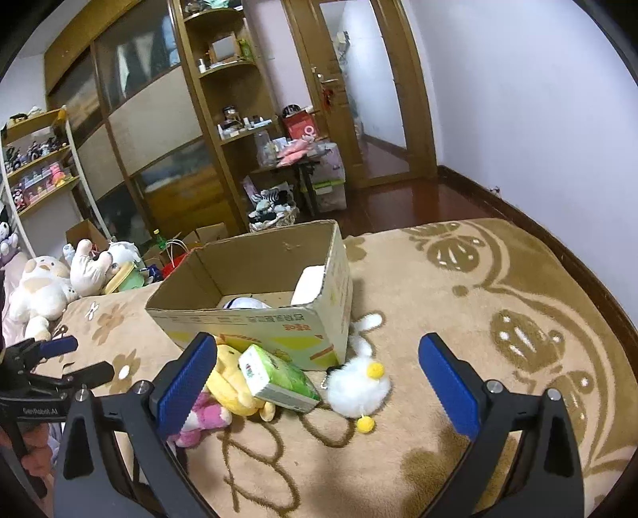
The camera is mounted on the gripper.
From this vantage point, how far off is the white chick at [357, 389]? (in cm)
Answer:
I'd say 19 cm.
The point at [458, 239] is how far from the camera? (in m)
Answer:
It's about 0.38 m away.
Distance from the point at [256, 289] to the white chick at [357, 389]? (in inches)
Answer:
About 10 in.
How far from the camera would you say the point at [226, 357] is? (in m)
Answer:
It's 0.22 m away.
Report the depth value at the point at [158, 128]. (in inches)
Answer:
The depth is 42 in.
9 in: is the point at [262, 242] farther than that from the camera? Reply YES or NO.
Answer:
YES
